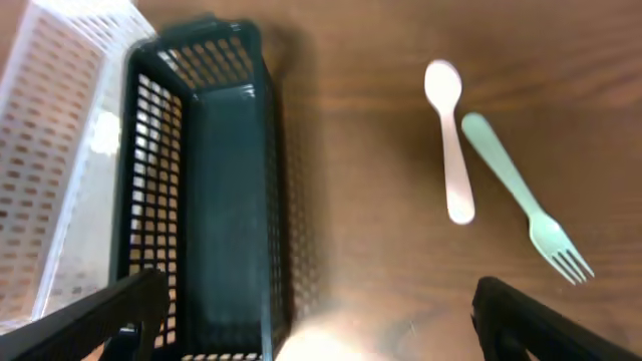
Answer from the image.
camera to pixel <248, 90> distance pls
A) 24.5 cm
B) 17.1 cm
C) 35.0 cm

C

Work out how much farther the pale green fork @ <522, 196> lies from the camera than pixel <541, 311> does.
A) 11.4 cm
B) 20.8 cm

B

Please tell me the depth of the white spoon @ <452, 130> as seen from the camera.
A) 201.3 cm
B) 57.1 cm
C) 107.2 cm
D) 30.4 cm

D

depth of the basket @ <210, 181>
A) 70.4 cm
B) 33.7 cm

B

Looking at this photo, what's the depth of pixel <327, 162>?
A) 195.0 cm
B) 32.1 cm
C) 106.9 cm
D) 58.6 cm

B

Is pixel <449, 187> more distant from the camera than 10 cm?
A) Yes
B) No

A

